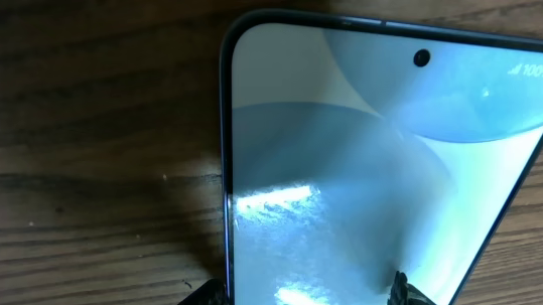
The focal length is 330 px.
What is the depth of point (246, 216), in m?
0.081
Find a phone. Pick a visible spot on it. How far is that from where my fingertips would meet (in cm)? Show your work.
Where the fingertips would meet: at (310, 297), depth ≈ 9.5 cm
Phone: at (390, 116), depth ≈ 6.9 cm
Forward = object depth − fingertip depth = 6.9 − 9.5 = -2.6 cm
Right of the fingertips ≈ 1.7 cm
Down from the fingertips ≈ -4.8 cm
Distance = √(forward² + right² + down²) = √((-2.6)² + 1.7² + (-4.8)²) = 5.7 cm
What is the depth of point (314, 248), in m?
0.090
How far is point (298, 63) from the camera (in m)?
0.061
